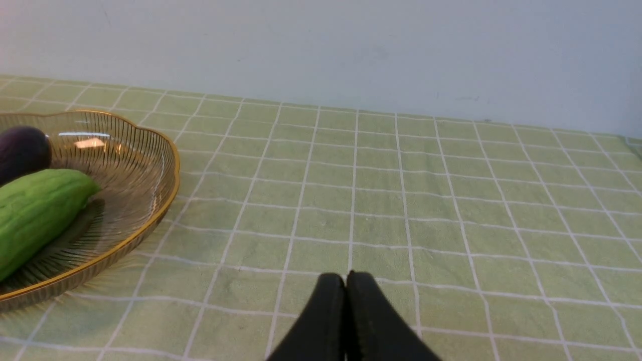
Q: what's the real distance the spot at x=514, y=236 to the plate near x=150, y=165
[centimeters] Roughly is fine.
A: approx 33 centimeters
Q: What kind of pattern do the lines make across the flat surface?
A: A grid of squares
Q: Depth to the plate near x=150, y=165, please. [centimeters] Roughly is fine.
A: I'd say 41 centimeters.
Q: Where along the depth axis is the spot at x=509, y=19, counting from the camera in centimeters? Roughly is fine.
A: It's roughly 51 centimeters from the lens.
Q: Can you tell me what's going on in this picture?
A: A brown dish holding a green item and a dark item sits at the left of a mostly empty tiled surface, with dark gripper tips poking in at the bottom.
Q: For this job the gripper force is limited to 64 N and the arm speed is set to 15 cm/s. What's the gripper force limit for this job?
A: The gripper force is limited to 64 N.
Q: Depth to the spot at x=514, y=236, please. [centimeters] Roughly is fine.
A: 40 centimeters.
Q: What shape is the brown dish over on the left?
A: Round
